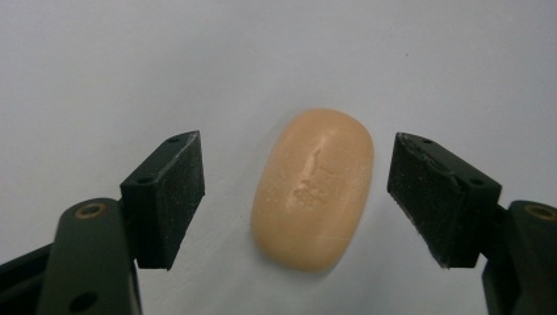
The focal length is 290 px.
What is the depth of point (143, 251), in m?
0.077
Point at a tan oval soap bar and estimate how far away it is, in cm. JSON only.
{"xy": [315, 177], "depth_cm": 15.2}
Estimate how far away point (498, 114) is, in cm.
18.7
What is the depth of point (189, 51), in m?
0.203
